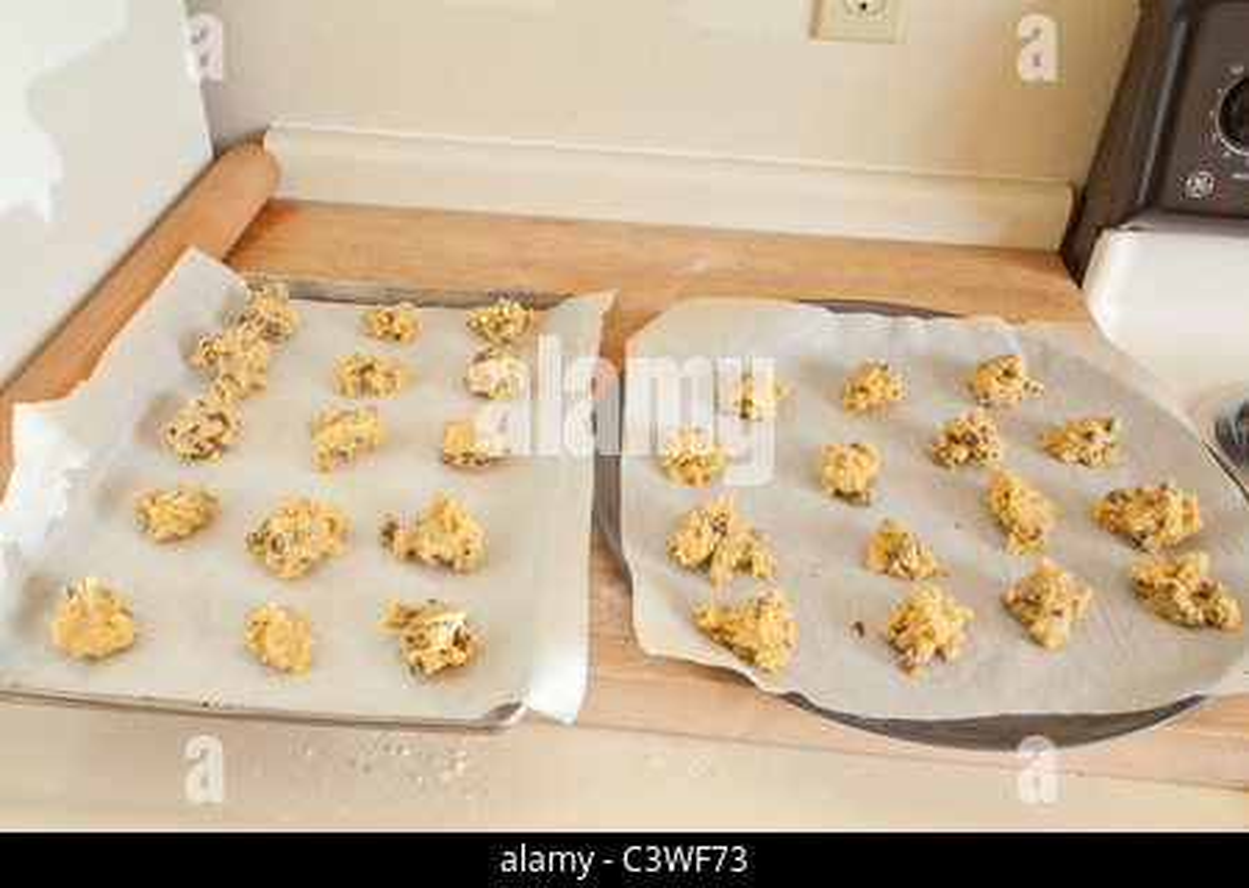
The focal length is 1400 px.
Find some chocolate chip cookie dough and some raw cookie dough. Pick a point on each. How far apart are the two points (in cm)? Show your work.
Chocolate chip cookie dough: pixel (1183, 592), depth ≈ 69.4 cm
Raw cookie dough: pixel (1150, 514), depth ≈ 73.3 cm
Difference in the image plane ≈ 3.7 cm
Depth difference = 73.3 - 69.4 = 3.9 cm
Total distance = √(difference in the image plane² + depth difference²) = √(3.7² + 3.9²) = 5.4 cm
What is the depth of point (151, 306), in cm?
80.5
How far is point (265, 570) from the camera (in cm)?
70.4
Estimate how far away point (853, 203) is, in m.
0.956
